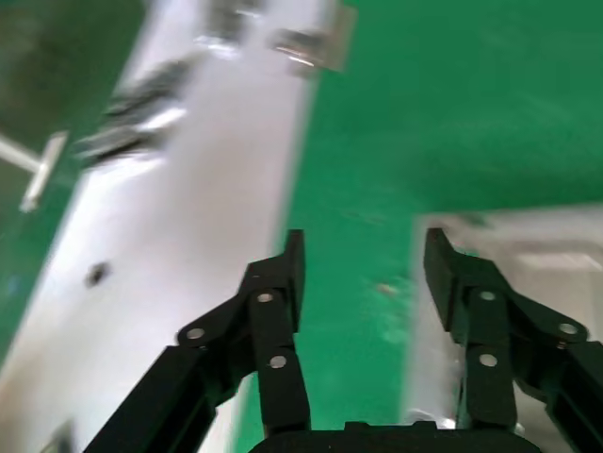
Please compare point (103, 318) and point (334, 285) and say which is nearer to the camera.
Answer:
point (334, 285)
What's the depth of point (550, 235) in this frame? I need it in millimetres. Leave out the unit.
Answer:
202
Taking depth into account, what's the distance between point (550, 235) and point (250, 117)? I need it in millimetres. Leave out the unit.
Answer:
420
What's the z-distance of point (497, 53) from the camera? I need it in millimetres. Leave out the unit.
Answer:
264
